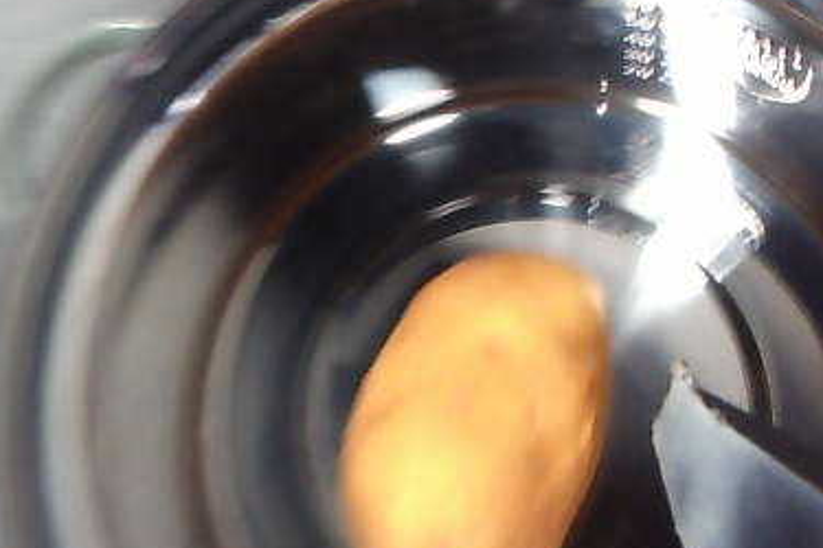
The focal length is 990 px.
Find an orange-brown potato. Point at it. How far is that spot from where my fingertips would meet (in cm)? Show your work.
Where the fingertips would meet: at (315, 400), depth ≈ 13.4 cm
Orange-brown potato: at (475, 435), depth ≈ 22.5 cm
Forward = object depth - fingertip depth = 22.5 - 13.4 = 9.1 cm
Right of the fingertips ≈ 3.6 cm
Down from the fingertips ≈ 2.5 cm
Total distance = √(forward² + right² + down²) = √(9.1² + 3.6² + 2.5²) = 10.1 cm
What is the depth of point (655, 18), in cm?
24.4
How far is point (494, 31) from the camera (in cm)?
26.6
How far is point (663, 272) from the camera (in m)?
0.304
